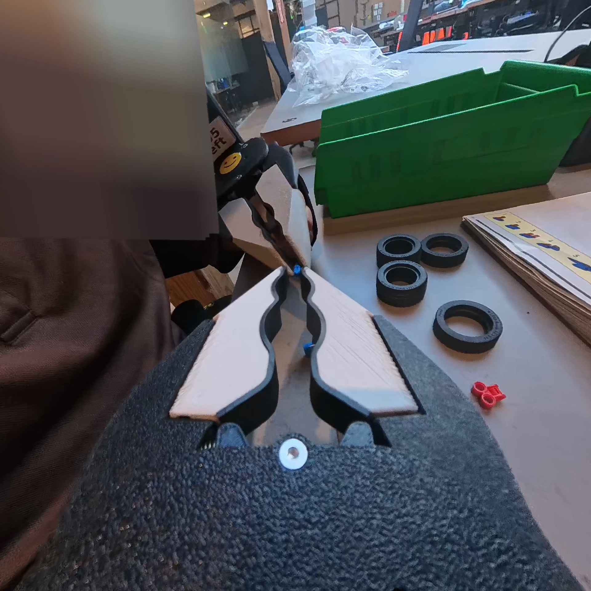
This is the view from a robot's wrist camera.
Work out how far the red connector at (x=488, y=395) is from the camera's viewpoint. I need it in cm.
15.6 centimetres
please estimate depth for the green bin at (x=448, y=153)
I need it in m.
0.285 metres
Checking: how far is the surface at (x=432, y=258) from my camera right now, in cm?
24.9 centimetres
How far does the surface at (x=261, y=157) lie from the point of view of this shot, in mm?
210 millimetres
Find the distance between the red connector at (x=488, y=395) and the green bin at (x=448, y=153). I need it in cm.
26.6 centimetres
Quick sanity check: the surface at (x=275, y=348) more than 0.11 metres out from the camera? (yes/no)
yes
